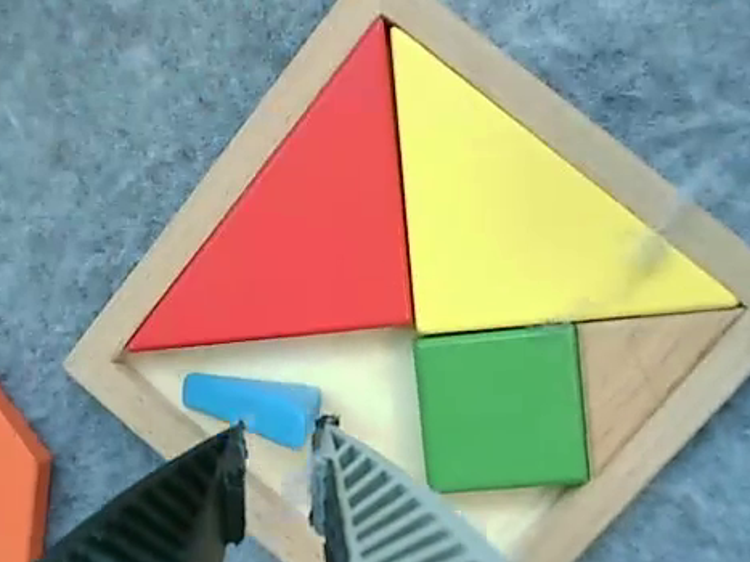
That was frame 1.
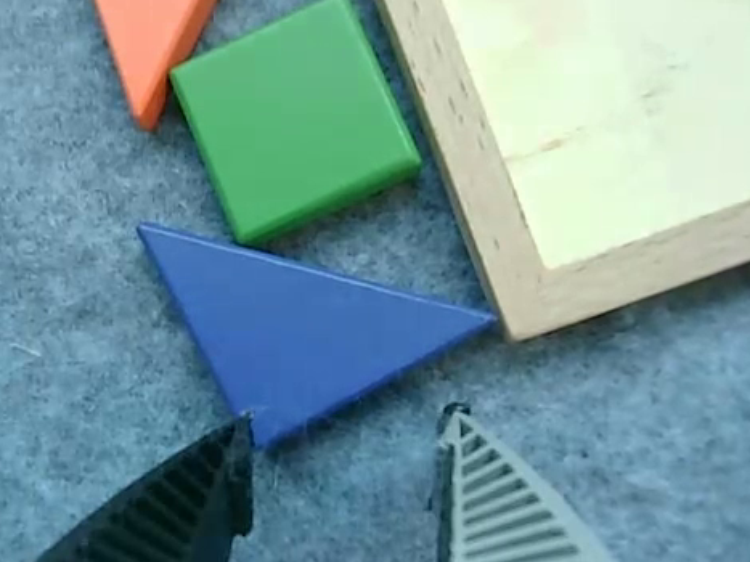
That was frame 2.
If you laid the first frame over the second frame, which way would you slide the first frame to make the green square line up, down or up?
Up.
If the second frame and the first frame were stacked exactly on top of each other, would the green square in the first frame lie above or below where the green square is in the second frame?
Below.
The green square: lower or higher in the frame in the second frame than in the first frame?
Higher.
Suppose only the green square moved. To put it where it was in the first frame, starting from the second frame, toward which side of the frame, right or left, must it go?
Right.
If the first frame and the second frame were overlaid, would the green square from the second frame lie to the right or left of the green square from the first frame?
Left.
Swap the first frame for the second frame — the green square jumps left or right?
Left.
